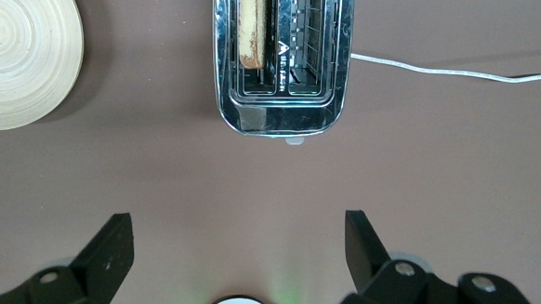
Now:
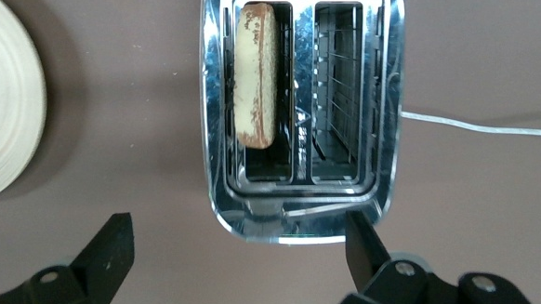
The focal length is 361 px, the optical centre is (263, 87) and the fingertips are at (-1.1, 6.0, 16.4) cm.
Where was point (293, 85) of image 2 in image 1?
[277, 27]
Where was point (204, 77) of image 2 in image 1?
[216, 19]
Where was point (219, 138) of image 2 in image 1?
[226, 62]
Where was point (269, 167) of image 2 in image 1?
[259, 86]
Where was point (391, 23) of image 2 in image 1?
out of view
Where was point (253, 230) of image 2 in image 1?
[248, 127]
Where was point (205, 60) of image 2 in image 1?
[217, 8]
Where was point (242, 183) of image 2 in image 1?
[241, 95]
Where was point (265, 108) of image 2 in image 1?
[259, 40]
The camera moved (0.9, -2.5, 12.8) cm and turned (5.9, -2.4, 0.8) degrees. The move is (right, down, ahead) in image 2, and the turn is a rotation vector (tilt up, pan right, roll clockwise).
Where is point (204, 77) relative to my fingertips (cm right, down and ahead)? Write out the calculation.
Match in image 1: (216, 19)
Lens distortion: small
With the camera's turn undone = (216, 19) rotated by (-5.9, 2.4, -0.8) degrees = (231, 58)
Disparity in x = 231 - 204 = 27 px
Pixels from centre = 231 - 263 = -32 px
Depth = (focal length · move right - pixels from centre · move ahead) / disparity = (361 · 0.9 - (-32) · 12.8) / 27 = (324.9 - (-409.6)) / 27 = 734.5 / 27 = 27.2 cm
Right of the camera = (x - centre x) · depth / focal length = (204 - 263) · 27.2 / 361 = -4.4 cm
Down from the camera = (y - centre y) · depth / focal length = (77 - 87) · 27.2 / 361 = -0.8 cm
Offset = (right, down, depth) - fingertips = (-4.4, -0.8, 27.2) - (-1.1, 6.0, 16.4) = (-3.3, -6.8, 10.8) cm
Is that point where the fingertips would close? no
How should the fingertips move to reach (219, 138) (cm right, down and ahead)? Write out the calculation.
Match in image 1: (226, 62)
Lens distortion: small
With the camera's turn undone = (226, 62) rotated by (-5.9, 2.4, -0.8) degrees = (241, 100)
Disparity in y = 100 - 138 = -38 px
Pixels from centre = 100 - 87 = 13 px
Depth = (focal length · move down - pixels from centre · move ahead) / disparity = (361 · (-2.5) - 13 · 12.8) / (-38) = (-902.5 - 166.4) / (-38) = -1068.9 / (-38) = 28.1 cm
Right of the camera = (x - centre x) · depth / focal length = (219 - 263) · 28.1 / 361 = -3.4 cm
Down from the camera = (y - centre y) · depth / focal length = (138 - 87) · 28.1 / 361 = 4.0 cm
Offset = (right, down, depth) - fingertips = (-3.4, 4.0, 28.1) - (-1.1, 6.0, 16.4) = (-2.3, -2.0, 11.7) cm
Is that point where the fingertips would close? no
